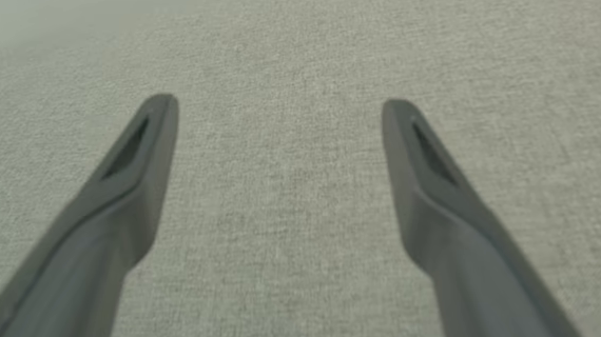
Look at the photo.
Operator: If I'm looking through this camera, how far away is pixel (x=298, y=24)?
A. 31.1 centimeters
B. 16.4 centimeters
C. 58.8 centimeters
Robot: A
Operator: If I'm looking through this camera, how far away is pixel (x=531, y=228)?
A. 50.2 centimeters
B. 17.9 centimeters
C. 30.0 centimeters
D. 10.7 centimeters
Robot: B
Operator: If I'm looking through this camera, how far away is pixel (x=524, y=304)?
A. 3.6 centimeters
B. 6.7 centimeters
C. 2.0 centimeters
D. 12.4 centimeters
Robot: B
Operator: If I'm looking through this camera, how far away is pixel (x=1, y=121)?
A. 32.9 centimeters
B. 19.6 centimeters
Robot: A
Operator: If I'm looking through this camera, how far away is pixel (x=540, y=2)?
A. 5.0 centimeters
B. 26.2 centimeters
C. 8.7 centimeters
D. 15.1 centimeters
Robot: B
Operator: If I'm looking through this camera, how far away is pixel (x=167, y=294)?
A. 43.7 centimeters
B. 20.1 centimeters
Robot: B
